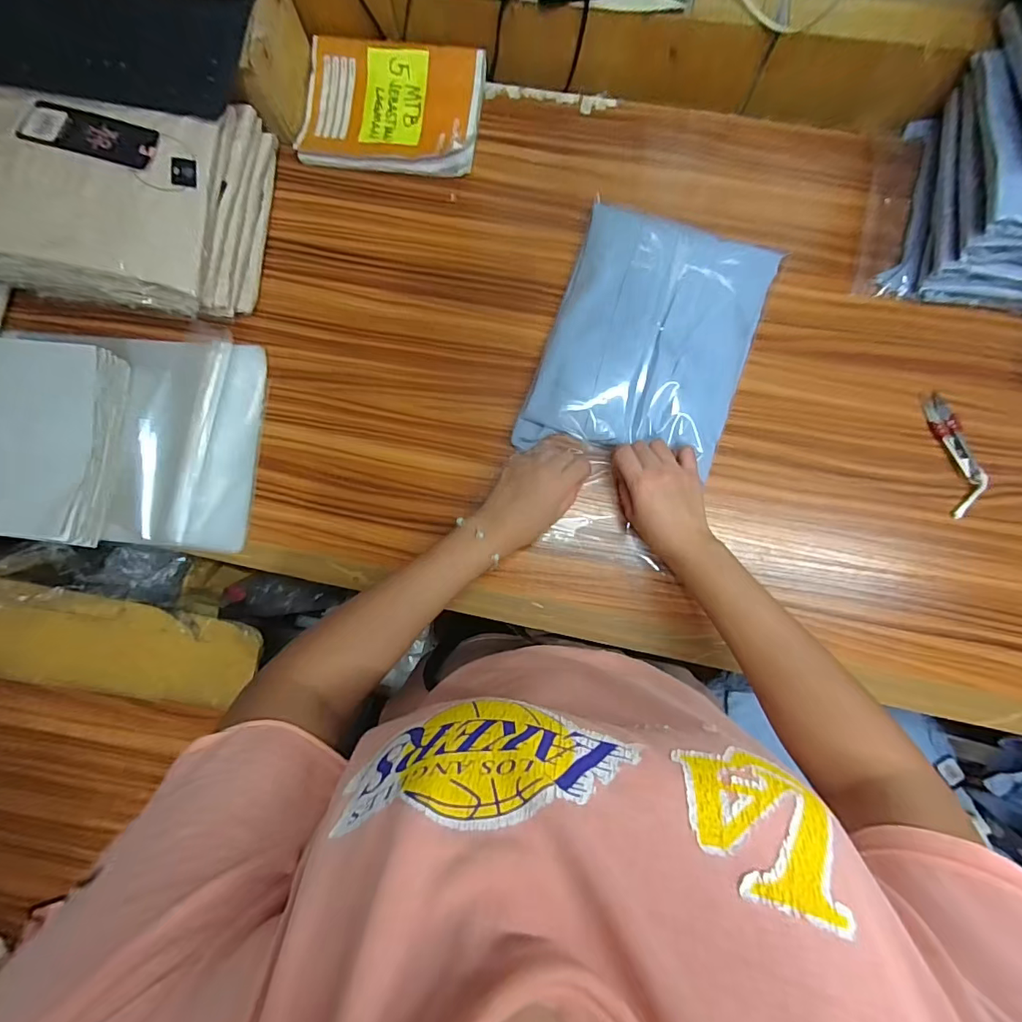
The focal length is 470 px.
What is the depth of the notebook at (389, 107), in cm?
54.3
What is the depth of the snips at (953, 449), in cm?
48.3
